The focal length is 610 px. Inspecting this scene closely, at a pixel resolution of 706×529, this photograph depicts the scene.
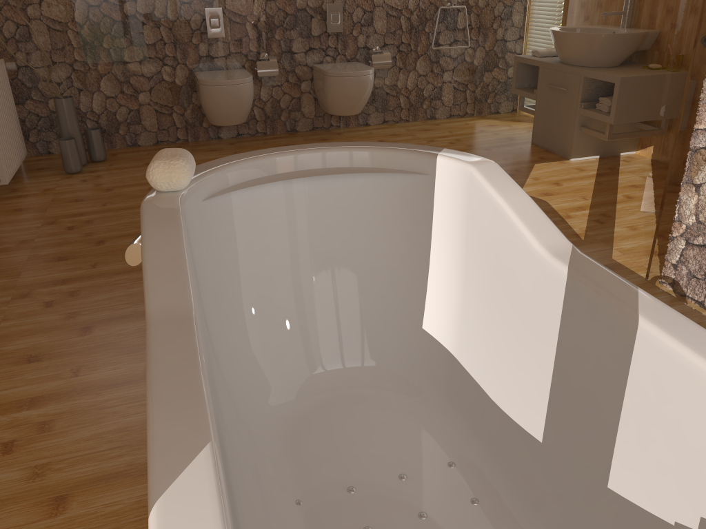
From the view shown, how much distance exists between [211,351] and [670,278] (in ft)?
5.87

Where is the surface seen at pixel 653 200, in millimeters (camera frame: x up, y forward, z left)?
(318, 3016, -1485)

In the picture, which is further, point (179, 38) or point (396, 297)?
point (179, 38)

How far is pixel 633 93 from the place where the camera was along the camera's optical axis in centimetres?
352

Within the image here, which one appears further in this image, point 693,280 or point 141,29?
point 141,29

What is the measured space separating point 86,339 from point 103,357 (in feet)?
0.50

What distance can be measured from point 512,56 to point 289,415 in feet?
14.3

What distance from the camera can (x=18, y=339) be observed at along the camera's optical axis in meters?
2.13

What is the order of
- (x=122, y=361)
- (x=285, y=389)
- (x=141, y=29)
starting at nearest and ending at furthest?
(x=285, y=389) < (x=122, y=361) < (x=141, y=29)

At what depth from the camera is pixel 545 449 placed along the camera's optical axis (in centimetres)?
129

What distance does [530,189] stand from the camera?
11.4 feet

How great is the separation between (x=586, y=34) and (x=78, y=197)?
10.3ft

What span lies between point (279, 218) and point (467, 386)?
0.68m

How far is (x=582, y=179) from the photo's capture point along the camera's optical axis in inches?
143

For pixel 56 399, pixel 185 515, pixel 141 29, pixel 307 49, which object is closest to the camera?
pixel 185 515

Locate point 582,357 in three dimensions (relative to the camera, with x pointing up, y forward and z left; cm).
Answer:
(-18, 118, -44)

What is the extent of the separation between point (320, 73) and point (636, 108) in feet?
7.06

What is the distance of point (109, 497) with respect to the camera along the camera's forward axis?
57.9 inches

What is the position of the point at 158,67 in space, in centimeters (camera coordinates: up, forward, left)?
(140, 434, 138)

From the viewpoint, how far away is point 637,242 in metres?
2.77

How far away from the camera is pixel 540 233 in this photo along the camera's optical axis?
4.34ft

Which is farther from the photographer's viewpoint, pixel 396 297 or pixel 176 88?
pixel 176 88

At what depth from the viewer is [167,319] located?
1.05m
